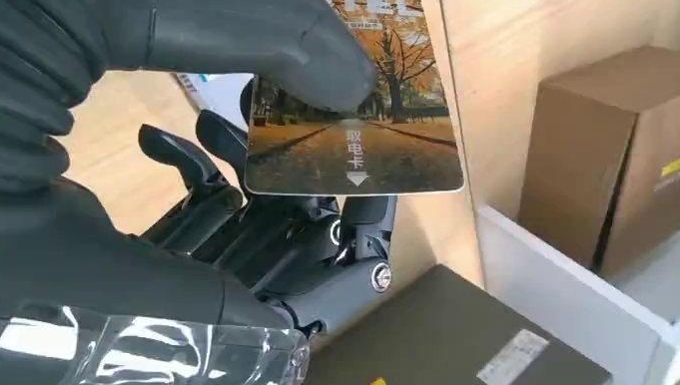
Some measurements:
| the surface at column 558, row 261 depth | 43.9 centimetres |
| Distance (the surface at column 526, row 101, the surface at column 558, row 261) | 18.1 centimetres |
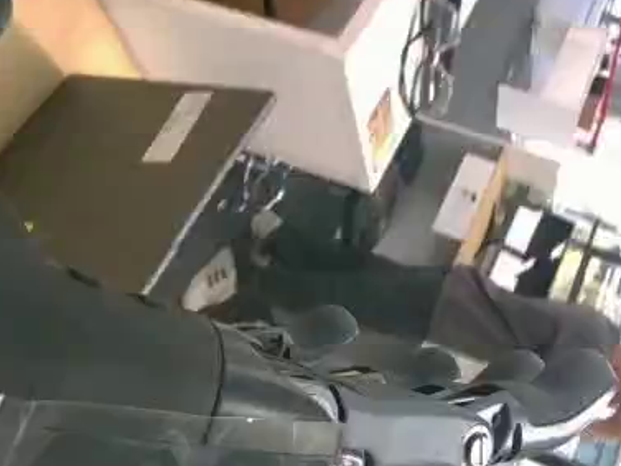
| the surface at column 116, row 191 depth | 52.2 centimetres |
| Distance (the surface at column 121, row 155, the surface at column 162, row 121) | 3.8 centimetres |
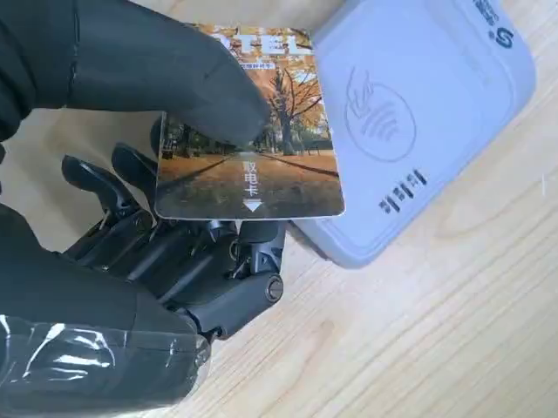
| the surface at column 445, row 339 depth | 20.3 centimetres |
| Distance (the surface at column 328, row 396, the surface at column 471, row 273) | 9.7 centimetres |
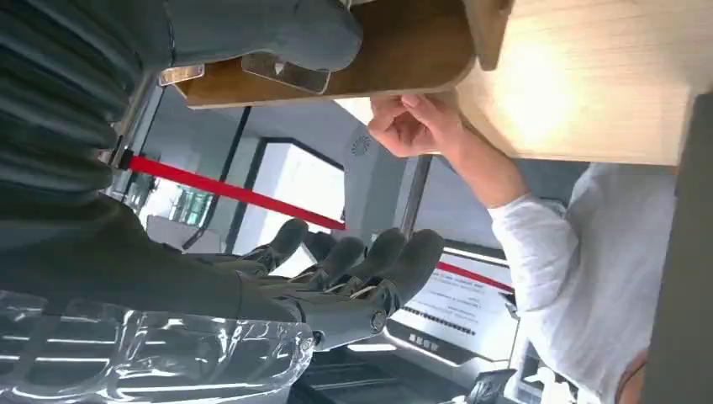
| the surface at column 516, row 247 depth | 59.8 centimetres |
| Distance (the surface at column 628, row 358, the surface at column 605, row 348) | 4.1 centimetres |
